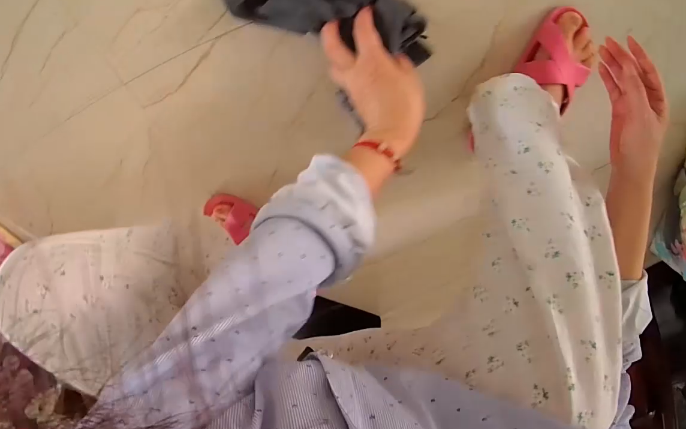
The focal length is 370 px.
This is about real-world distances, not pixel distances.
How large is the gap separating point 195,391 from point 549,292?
245 mm

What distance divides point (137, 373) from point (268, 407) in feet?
0.28

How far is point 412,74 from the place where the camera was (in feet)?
1.14

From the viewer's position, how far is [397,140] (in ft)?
1.11

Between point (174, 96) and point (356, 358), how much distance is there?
40.4cm

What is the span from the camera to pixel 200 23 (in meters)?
0.36

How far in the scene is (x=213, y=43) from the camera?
1.254ft

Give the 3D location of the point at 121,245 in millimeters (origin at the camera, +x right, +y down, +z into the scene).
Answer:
(-263, 37, 387)

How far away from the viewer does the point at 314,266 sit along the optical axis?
29.0 centimetres

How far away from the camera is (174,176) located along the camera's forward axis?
1.792ft

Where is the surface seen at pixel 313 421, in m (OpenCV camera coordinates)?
(-0.013, 0.116, 0.186)

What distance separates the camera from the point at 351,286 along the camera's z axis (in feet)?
2.88

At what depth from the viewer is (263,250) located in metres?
0.27

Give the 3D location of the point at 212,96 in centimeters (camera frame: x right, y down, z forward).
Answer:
(-16.5, -15.6, 44.5)

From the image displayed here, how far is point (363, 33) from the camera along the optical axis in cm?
33.2

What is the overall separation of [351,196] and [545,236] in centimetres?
16.1
